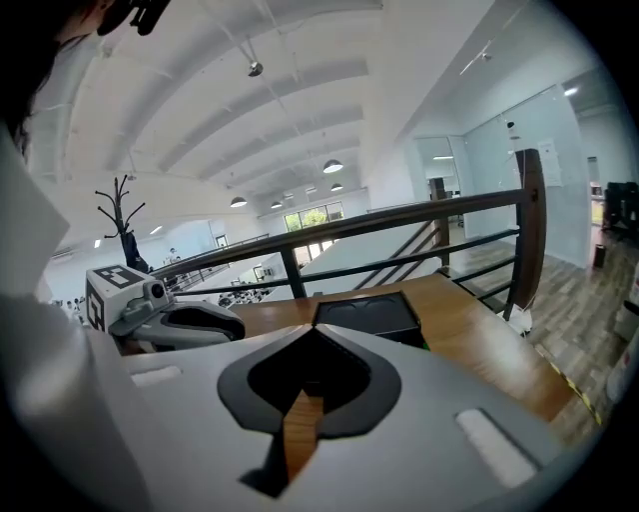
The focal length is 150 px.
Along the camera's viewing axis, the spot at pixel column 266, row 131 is 3.0m out.
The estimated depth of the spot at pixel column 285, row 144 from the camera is 3.7m.
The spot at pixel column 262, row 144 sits 3.5m from the camera.
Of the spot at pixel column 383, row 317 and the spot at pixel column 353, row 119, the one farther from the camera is the spot at pixel column 353, row 119.
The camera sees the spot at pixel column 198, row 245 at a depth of 4.7m.
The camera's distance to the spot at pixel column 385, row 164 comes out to 3.2m.
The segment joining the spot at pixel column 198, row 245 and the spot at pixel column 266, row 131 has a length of 4.4m.
